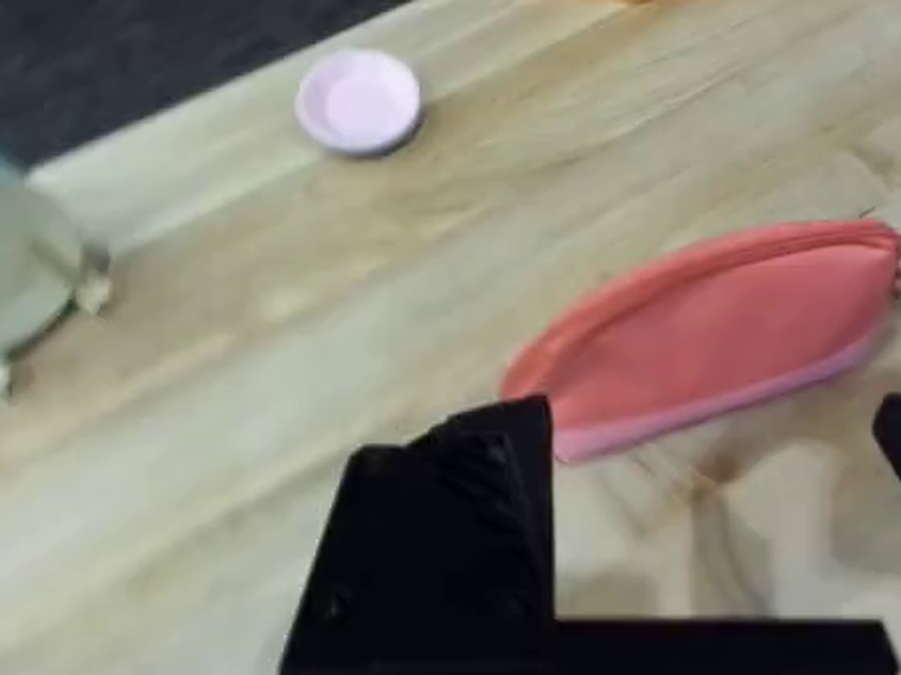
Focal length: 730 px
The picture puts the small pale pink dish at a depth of 487 millimetres.
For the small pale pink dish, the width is 80 millimetres.
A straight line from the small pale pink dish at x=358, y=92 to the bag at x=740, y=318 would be 298 millimetres long.
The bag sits 372 millimetres from the camera.
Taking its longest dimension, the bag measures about 224 millimetres.
